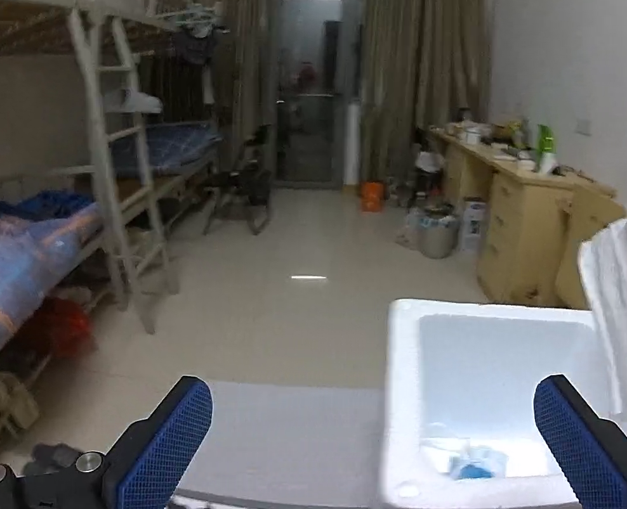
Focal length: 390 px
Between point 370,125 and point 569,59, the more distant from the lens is point 370,125.
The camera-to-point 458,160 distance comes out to 8.1 ft.
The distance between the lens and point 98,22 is 4.2 ft.
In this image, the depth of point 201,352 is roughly 5.2 ft.
